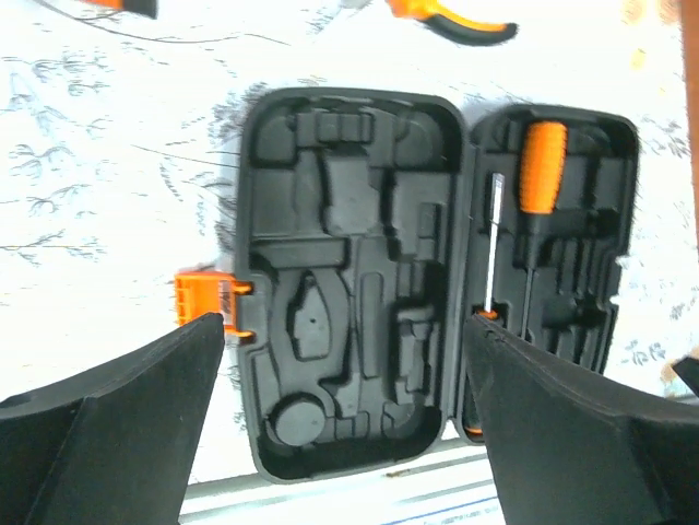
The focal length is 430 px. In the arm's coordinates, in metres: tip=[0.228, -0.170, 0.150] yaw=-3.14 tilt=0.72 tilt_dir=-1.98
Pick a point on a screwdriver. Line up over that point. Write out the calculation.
Screwdriver: pixel (544, 144)
Where the gripper would land: (277, 254)
Error right in the image ≈ 0.183 m
Error up in the image ≈ 0.070 m
Image right, in the arm's axes = (cos(yaw), sin(yaw)) = (cos(-3.14), sin(-3.14)) = (-1.000, -0.002)
Image up, in the arm's axes = (-sin(yaw), cos(yaw)) = (0.002, -1.000)
Move = error right × image right + error up × image up = 0.183 × (-1.000, -0.002) + 0.070 × (0.002, -1.000) = (-0.183, -0.070) m
Target = tip + move = (0.228, -0.170) + (-0.183, -0.070) = (0.045, -0.240) m
Distance to move = √((-0.183)² + (-0.070)²) = 0.196 m
Lined up before moving (within 0.02 m)? 0.196 ≥ 0.02, so no
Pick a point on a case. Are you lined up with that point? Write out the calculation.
Case: pixel (363, 237)
Where the gripper would land: (277, 254)
Error right in the image ≈ 0.058 m
Error up in the image ≈ 0.007 m
Image right, in the arm's axes = (cos(yaw), sin(yaw)) = (cos(-3.14), sin(-3.14)) = (-1.000, -0.002)
Image up, in the arm's axes = (-sin(yaw), cos(yaw)) = (0.002, -1.000)
Move = error right × image right + error up × image up = 0.058 × (-1.000, -0.002) + 0.007 × (0.002, -1.000) = (-0.058, -0.007) m
Target = tip + move = (0.228, -0.170) + (-0.058, -0.007) = (0.170, -0.177) m
Distance to move = √((-0.058)² + (-0.007)²) = 0.058 m
Lined up (within 0.02 m)? 0.058 ≥ 0.02, so no
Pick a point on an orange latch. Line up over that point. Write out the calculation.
Orange latch: pixel (202, 292)
Where the gripper would land: (277, 254)
Error right in the image ≈ -0.046 m
Error up in the image ≈ -0.022 m
Image right, in the arm's axes = (cos(yaw), sin(yaw)) = (cos(-3.14), sin(-3.14)) = (-1.000, -0.002)
Image up, in the arm's axes = (-sin(yaw), cos(yaw)) = (0.002, -1.000)
Move = error right × image right + error up × image up = -0.046 × (-1.000, -0.002) + (-0.022) × (0.002, -1.000) = (0.046, 0.022) m
Target = tip + move = (0.228, -0.170) + (0.046, 0.022) = (0.274, -0.148) m
Distance to move = √(0.046² + 0.022²) = 0.051 m
Lined up before moving (within 0.02 m)? 0.051 ≥ 0.02, so no
